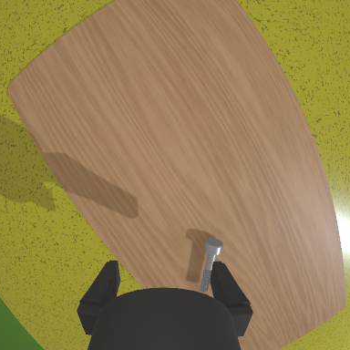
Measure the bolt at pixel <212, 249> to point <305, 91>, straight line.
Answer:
Somewhere around 6.1 inches.
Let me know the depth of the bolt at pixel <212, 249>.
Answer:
The bolt at pixel <212, 249> sits about 6.6 inches away.
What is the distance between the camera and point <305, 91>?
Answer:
I'd say 6.2 inches.
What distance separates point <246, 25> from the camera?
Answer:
5.5 inches, roughly.
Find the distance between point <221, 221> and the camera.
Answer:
Point <221, 221> sits about 7.0 inches away.
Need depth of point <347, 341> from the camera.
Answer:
It's about 10.6 inches away.
